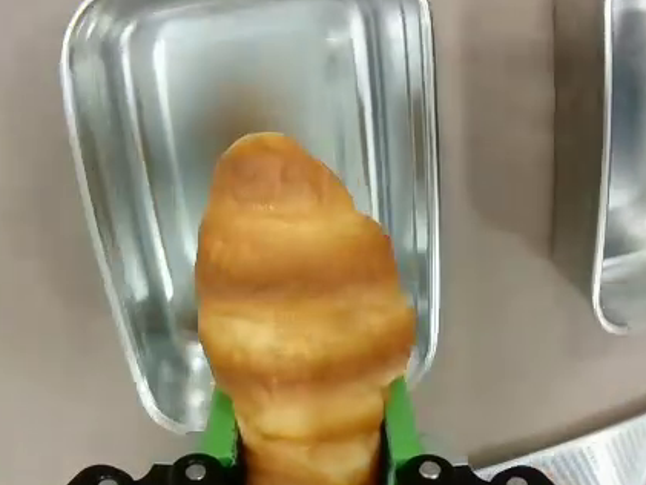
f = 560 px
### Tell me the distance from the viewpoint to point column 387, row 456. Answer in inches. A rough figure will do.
Somewhere near 5 inches.

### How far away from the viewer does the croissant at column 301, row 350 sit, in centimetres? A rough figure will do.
About 11 centimetres from the camera.

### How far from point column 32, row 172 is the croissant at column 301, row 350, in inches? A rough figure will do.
Somewhere around 7 inches.

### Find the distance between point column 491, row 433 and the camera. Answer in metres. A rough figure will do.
The camera is 0.34 metres from point column 491, row 433.

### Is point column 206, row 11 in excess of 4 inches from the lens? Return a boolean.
True

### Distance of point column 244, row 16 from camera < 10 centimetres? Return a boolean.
False

